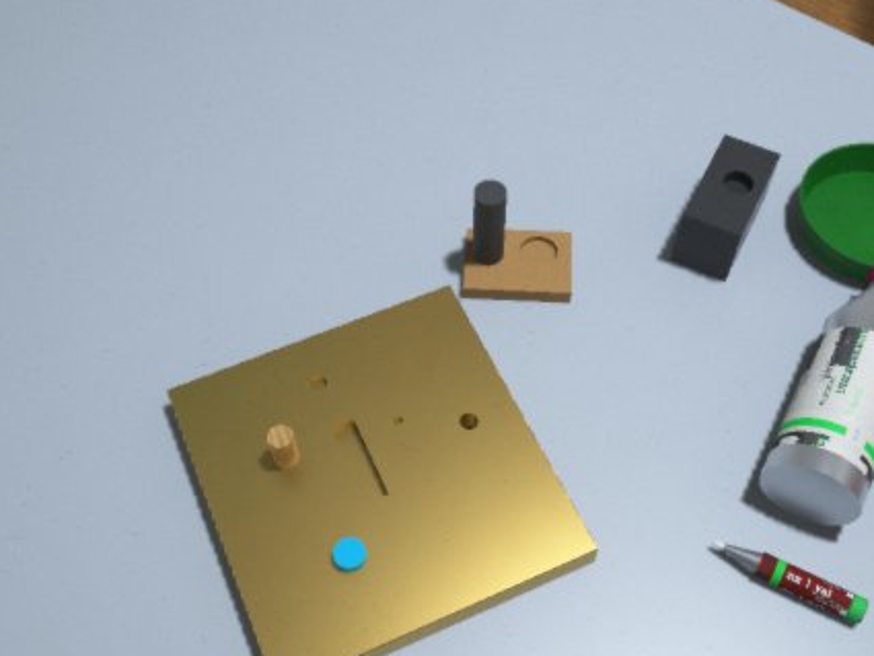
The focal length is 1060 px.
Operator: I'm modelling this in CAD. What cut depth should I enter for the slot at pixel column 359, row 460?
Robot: approx. 0.3 in
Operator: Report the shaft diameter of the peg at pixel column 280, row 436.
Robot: approx. 0.6 in
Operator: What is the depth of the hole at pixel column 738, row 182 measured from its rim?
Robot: approx. 0.4 in
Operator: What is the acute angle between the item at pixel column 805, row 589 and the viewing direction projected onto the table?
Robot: approx. 60 degrees
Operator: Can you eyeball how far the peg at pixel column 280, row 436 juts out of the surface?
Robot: approx. 1.1 in
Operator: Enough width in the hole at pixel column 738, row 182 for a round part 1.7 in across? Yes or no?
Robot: no
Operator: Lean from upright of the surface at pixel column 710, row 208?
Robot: approx. 90 degrees
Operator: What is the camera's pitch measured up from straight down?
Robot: approx. 34 degrees
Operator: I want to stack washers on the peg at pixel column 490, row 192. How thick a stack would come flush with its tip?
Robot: approx. 2.5 in
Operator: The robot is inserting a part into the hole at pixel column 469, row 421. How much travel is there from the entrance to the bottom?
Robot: approx. 0.7 in
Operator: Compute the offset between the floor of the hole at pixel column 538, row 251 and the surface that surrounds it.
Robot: approx. 0.2 in
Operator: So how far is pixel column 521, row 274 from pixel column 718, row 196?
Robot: approx. 5.5 in
